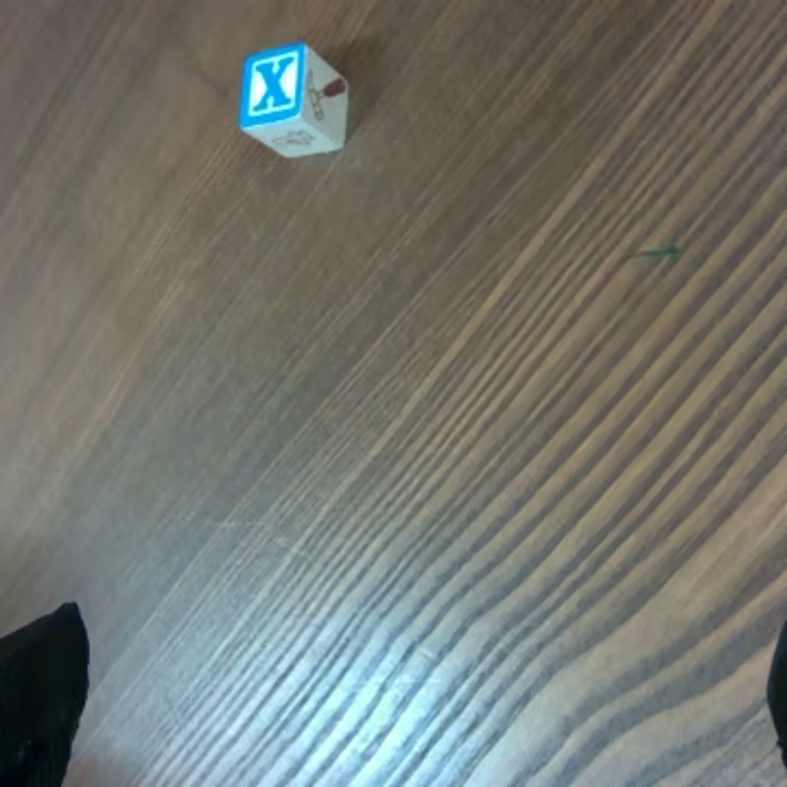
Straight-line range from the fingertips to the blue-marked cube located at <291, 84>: 9.0 inches.
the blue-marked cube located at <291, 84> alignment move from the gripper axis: 2.1 inches left, 2.6 inches up.
